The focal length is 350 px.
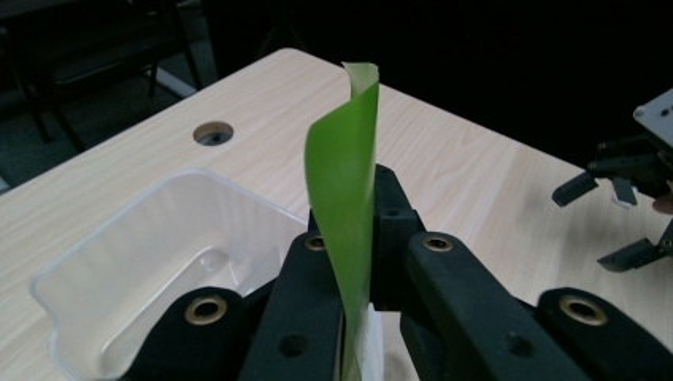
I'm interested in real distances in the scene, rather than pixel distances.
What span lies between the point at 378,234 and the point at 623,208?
18.44 inches

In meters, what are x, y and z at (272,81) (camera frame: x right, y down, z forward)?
(-0.099, -0.168, 0.530)

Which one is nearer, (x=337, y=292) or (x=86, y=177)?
(x=337, y=292)

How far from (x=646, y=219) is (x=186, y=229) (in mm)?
504

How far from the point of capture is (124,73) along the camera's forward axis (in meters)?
1.001

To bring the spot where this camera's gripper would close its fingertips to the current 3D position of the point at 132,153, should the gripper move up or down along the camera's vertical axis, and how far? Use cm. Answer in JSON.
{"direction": "up", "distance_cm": 5.2}

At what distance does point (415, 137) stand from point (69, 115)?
1573mm

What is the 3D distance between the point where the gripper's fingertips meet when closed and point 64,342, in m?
0.227

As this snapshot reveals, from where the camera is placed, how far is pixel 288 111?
0.481m

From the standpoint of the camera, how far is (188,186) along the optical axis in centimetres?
26.6

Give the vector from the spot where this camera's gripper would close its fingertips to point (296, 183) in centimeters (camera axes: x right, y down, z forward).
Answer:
(-5.6, -1.6, 27.9)

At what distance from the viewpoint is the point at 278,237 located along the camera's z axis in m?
0.264

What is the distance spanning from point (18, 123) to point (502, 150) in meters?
1.756

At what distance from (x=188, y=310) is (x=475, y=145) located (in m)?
0.468

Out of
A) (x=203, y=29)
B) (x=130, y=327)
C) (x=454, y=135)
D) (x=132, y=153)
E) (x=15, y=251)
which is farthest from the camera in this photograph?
(x=203, y=29)

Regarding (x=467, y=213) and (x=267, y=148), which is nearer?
(x=467, y=213)

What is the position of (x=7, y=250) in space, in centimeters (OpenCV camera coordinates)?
(-29.4, 5.3, 30.5)

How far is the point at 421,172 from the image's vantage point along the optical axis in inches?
16.59

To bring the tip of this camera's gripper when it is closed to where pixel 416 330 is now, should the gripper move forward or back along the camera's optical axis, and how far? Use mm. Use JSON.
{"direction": "back", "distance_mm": 38}

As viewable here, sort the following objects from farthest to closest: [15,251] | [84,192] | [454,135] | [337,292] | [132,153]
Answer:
1. [454,135]
2. [132,153]
3. [84,192]
4. [15,251]
5. [337,292]

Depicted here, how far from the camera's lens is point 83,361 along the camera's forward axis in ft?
0.756

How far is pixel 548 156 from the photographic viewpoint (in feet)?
1.530

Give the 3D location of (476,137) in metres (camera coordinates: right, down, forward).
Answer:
(0.196, -0.075, 0.480)

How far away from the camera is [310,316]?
5.6 centimetres

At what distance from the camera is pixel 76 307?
22.7 cm

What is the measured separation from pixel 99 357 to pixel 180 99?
1.527m
